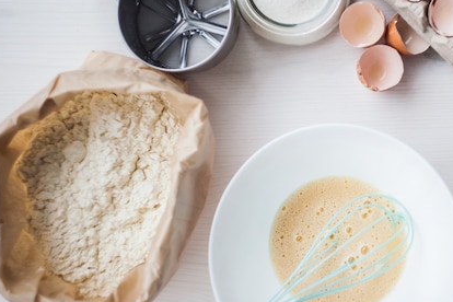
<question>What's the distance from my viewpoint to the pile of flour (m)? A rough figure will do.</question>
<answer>0.68 m.</answer>
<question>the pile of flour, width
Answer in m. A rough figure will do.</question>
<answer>0.14 m.</answer>
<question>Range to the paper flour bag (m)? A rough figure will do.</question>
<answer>0.68 m.</answer>
